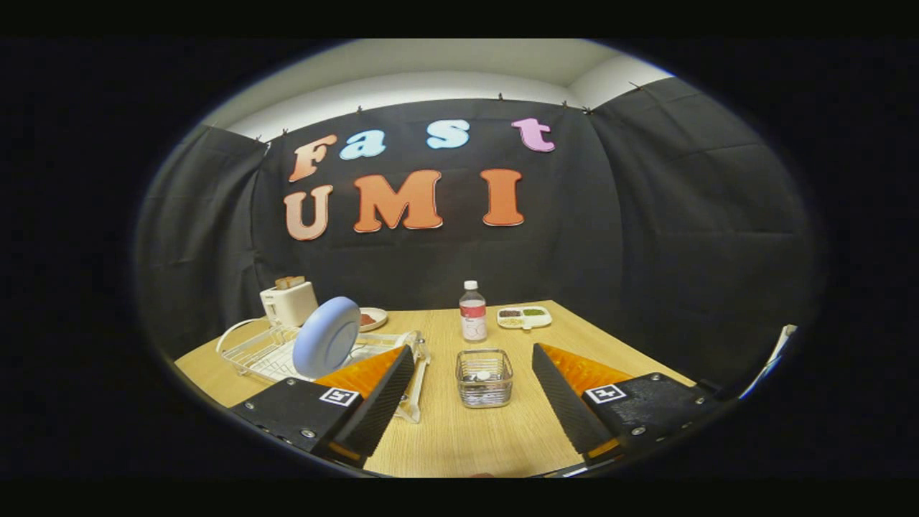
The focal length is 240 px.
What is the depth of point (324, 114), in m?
0.78
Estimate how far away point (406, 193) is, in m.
0.81
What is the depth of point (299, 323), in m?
0.60
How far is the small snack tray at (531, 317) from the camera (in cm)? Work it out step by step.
Physical size ≈ 15.4 cm
Edges: (497, 318), (551, 318)
Size in the image = 551 − 497 = 54 px
Depth = focal length × physical size / size in the image = 240 × 15.4 / 54 = 68.4 cm
